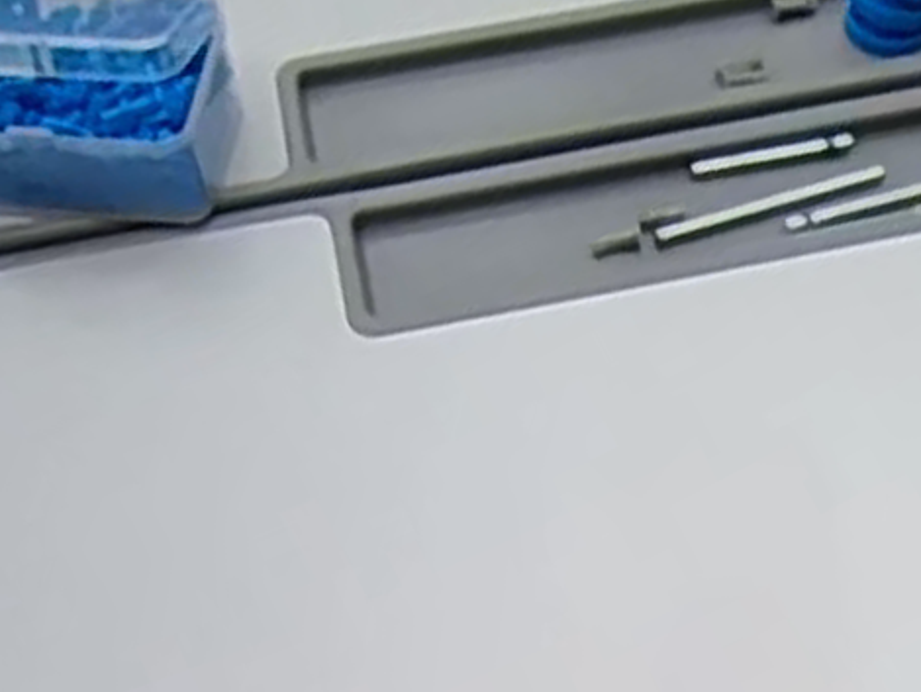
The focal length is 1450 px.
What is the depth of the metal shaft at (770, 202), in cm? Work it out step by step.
Opposite edges: (653, 239), (884, 173)
Actual size ≈ 6.1 cm
Size in pixels = √((884 − 653)² + (239 − 173)²) = 240 px
Depth = focal length × actual size / size in pixels = 1450 × 6.1 / 240 = 36.9 cm
